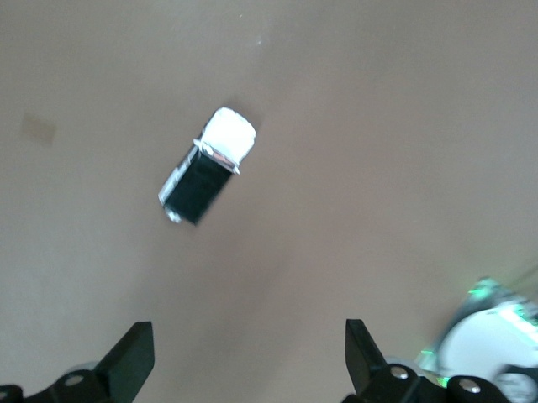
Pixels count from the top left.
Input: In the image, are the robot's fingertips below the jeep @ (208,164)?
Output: Yes.
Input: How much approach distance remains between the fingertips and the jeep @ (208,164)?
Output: 19cm.
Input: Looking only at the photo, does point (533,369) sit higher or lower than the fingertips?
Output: Lower.
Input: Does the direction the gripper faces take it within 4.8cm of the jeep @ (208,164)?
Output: No.
